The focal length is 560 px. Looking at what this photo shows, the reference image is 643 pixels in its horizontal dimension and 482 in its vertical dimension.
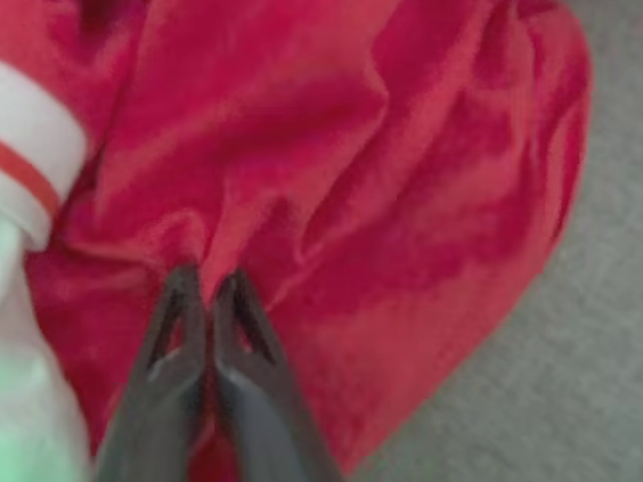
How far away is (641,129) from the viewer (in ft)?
0.507

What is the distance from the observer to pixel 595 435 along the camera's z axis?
0.419ft

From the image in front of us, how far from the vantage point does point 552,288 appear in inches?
5.44

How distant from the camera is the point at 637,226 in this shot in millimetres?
145

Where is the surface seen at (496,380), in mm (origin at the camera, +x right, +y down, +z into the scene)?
(36, 29, 130)

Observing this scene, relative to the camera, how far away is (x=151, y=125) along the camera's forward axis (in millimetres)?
98

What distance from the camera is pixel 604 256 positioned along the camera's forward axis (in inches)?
5.57

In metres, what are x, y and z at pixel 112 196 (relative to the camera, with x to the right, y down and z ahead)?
(-0.038, -0.008, 0.098)

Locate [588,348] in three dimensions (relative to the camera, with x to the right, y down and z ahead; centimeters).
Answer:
(5.6, 2.3, 13.4)

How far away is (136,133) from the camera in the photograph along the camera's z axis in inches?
3.88

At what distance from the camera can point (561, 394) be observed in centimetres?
13.0

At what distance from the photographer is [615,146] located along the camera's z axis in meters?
0.152

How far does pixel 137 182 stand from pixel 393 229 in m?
0.052
